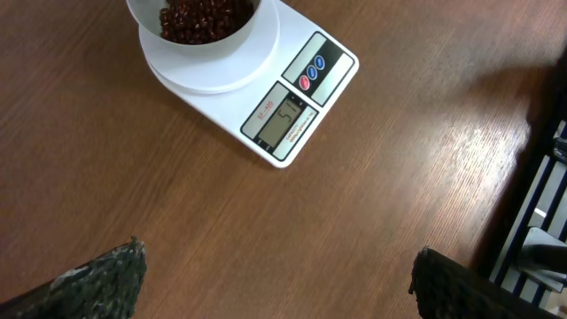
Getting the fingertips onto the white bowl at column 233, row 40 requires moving 4.4 cm to the left, 5.6 cm up and 19.9 cm forward.
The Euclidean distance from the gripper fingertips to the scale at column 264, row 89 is 23.2 cm.
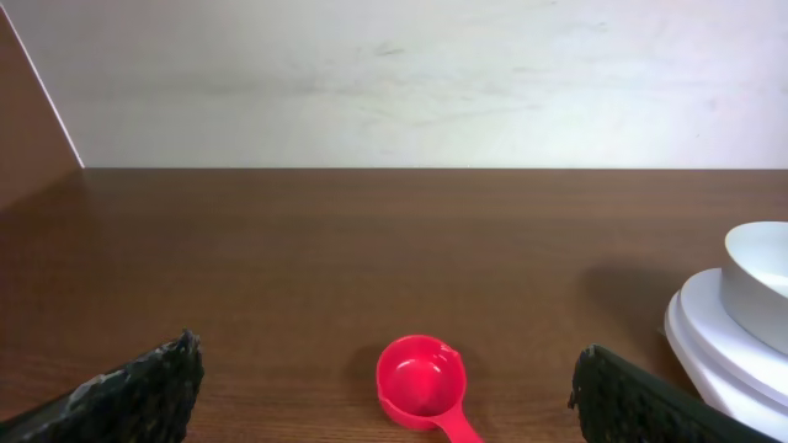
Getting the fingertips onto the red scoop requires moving 2.0 cm to the right, 14.9 cm down and 12.9 cm forward.
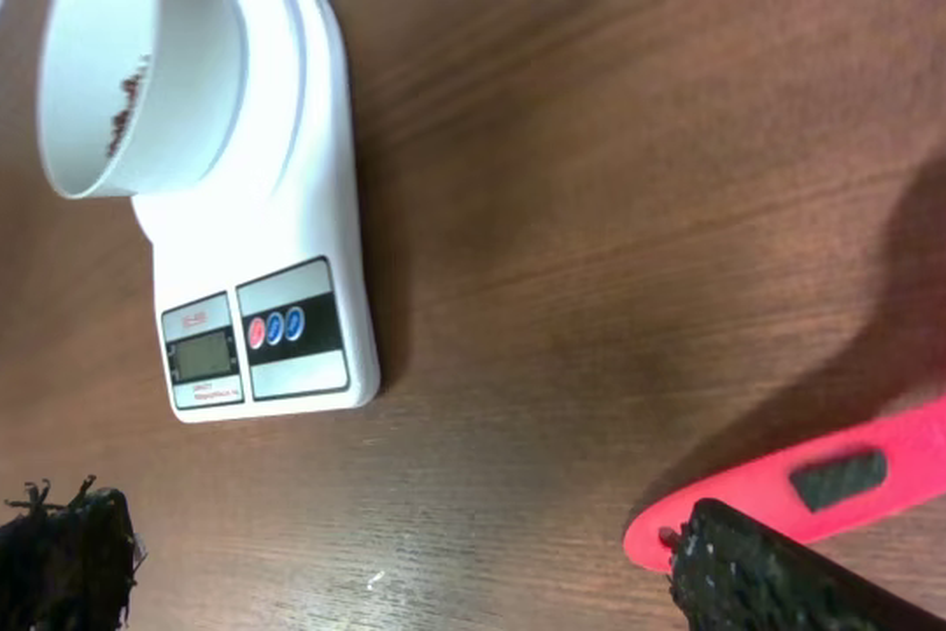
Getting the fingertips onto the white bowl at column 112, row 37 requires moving 15.2 cm to the left, 8.0 cm up and 24.0 cm forward.
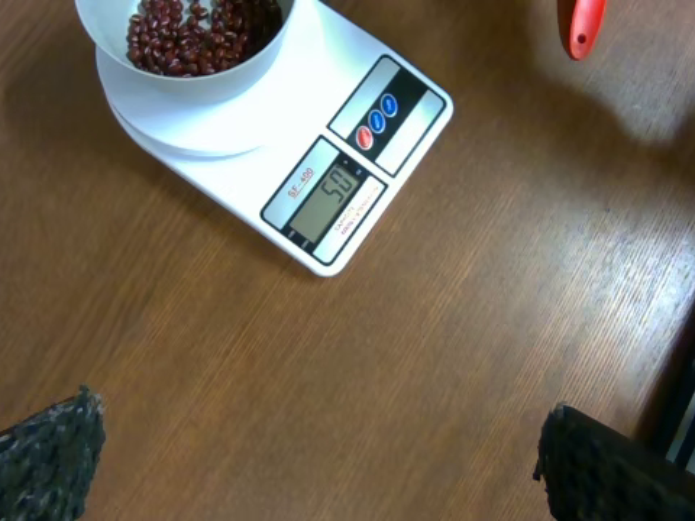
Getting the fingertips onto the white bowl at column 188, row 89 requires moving 7.5 cm to the left, 4.5 cm up and 19.5 cm forward.
